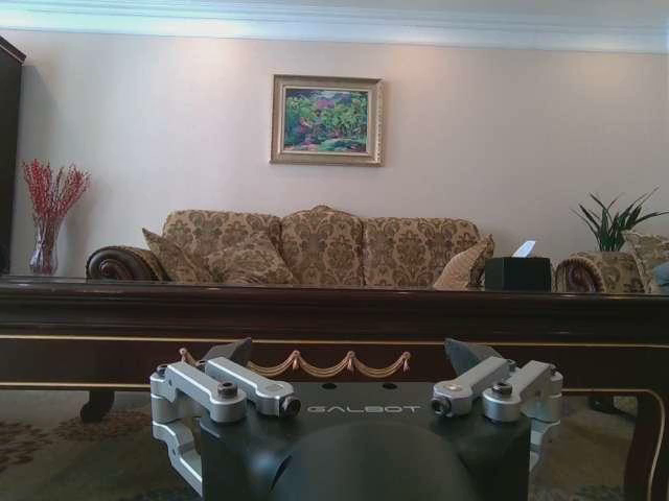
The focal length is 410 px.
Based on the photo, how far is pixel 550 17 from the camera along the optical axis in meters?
2.97

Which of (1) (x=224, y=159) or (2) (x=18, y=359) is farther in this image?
(1) (x=224, y=159)

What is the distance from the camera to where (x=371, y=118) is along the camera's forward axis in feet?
9.63

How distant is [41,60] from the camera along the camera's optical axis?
2.89 m

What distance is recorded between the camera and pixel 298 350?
2.610ft

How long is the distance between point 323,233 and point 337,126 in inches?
33.73

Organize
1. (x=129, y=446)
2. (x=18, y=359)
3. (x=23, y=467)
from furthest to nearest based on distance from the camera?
(x=129, y=446), (x=23, y=467), (x=18, y=359)

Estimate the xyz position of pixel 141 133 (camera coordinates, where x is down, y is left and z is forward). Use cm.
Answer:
(-85.4, 133.5, 288.6)

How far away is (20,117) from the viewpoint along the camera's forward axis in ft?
9.34

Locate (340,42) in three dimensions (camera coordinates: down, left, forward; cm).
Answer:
(-154.9, -7.6, 298.4)

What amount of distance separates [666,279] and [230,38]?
295.5 centimetres

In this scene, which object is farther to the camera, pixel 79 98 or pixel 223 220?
pixel 79 98

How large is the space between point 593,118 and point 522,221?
0.97m

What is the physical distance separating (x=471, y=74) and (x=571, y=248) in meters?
1.46

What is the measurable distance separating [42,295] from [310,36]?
280.6 cm

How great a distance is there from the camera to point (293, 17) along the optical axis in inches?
116.66

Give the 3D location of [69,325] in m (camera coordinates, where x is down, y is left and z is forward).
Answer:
(0.139, 0.500, 0.780)

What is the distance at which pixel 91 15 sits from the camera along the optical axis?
114.82 inches

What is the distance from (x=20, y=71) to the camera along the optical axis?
9.282ft

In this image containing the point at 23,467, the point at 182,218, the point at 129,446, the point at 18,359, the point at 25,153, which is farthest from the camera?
the point at 25,153

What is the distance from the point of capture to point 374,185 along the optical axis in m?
2.92

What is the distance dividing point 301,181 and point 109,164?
1.36 metres

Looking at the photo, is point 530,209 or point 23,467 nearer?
point 23,467
